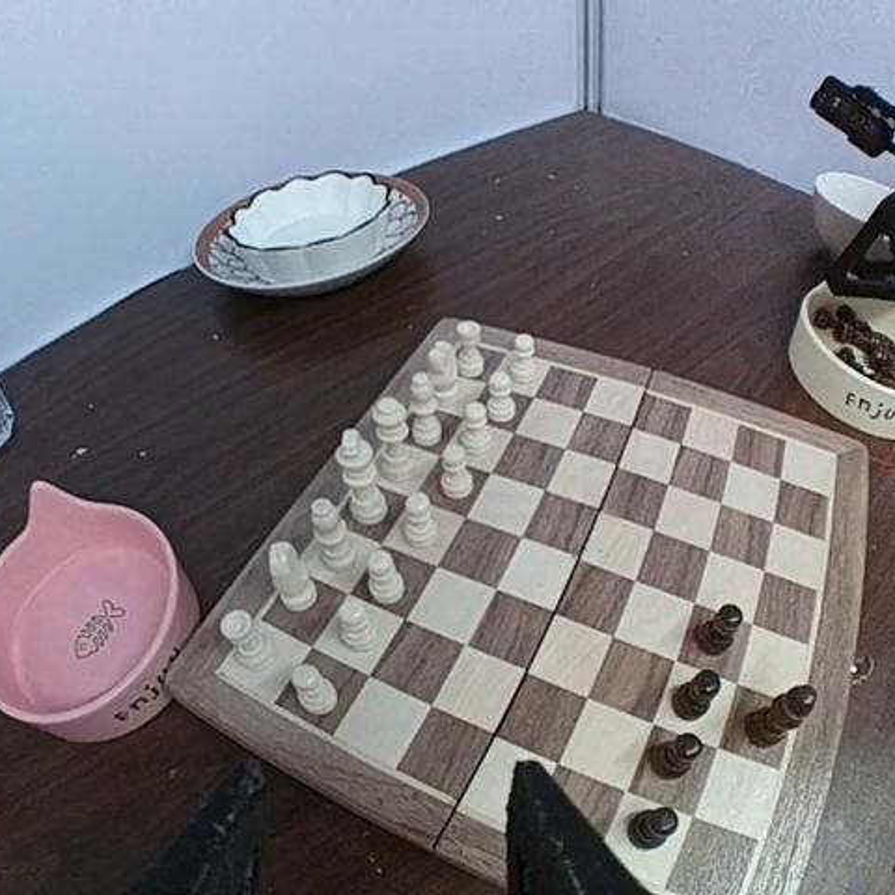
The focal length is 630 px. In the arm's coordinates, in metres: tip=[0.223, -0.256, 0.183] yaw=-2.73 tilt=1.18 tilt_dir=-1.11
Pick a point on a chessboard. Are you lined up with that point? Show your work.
Chessboard: pixel (640, 498)
Going straight down, the gripper lands at: (437, 881)
Offset right in the image ≈ 0.110 m
Offset up in the image ≈ 0.166 m
Image right, in the arm's axes = (cos(yaw), sin(yaw)) = (cos(-2.73), sin(-2.73)) = (-0.916, -0.400)
Image up, in the arm's axes = (-sin(yaw), cos(yaw)) = (0.400, -0.916)
Move = offset right × image right + offset up × image up = 0.110 × (-0.916, -0.400) + 0.166 × (0.400, -0.916) = (-0.034, -0.196) m
Target = tip + move = (0.223, -0.256) + (-0.034, -0.196) = (0.189, -0.452) m
Distance to move = √((-0.034)² + (-0.196)²) = 0.199 m
Lined up (within 0.02 m)? 0.199 ≥ 0.02, so no
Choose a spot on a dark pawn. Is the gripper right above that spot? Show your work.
Dark pawn: pixel (789, 707)
Going straight down, the gripper lands at: (437, 881)
Offset right in the image ≈ 0.136 m
Offset up in the image ≈ 0.039 m
Image right, in the arm's axes = (cos(yaw), sin(yaw)) = (cos(-2.73), sin(-2.73)) = (-0.916, -0.400)
Image up, in the arm's axes = (-sin(yaw), cos(yaw)) = (0.400, -0.916)
Move = offset right × image right + offset up × image up = 0.136 × (-0.916, -0.400) + 0.039 × (0.400, -0.916) = (-0.109, -0.090) m
Target = tip + move = (0.223, -0.256) + (-0.109, -0.090) = (0.114, -0.346) m
Distance to move = √((-0.109)² + (-0.090)²) = 0.141 m
Lined up (within 0.02 m)? 0.141 ≥ 0.02, so no
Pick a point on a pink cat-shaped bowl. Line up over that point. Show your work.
Pink cat-shaped bowl: pixel (77, 623)
Going straight down, the gripper lands at: (437, 881)
Offset right in the image ≈ -0.189 m
Offset up in the image ≈ 0.121 m
Image right, in the arm's axes = (cos(yaw), sin(yaw)) = (cos(-2.73), sin(-2.73)) = (-0.916, -0.400)
Image up, in the arm's axes = (-sin(yaw), cos(yaw)) = (0.400, -0.916)
Move = offset right × image right + offset up × image up = -0.189 × (-0.916, -0.400) + 0.121 × (0.400, -0.916) = (0.222, -0.035) m
Target = tip + move = (0.223, -0.256) + (0.222, -0.035) = (0.445, -0.291) m
Distance to move = √(0.222² + (-0.035)²) = 0.225 m
Lined up before moving (within 0.02 m)? 0.225 ≥ 0.02, so no
